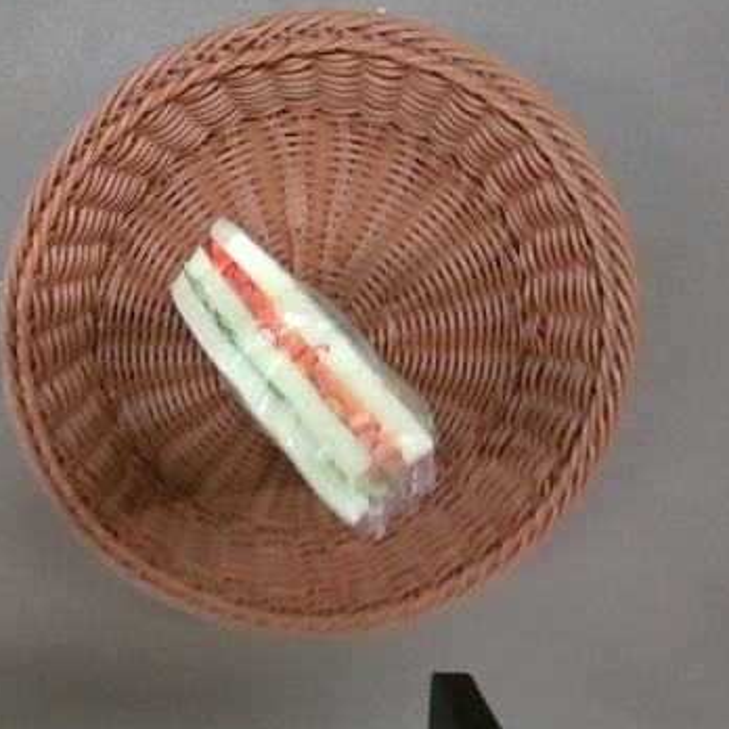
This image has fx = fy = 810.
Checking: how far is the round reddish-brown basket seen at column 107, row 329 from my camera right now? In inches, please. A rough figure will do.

16 inches

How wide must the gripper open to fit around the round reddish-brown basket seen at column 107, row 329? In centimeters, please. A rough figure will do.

29 centimeters

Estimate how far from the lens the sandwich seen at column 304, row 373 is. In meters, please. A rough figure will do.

0.34 meters

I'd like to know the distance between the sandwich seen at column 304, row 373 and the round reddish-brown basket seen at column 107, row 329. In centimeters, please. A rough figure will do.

12 centimeters

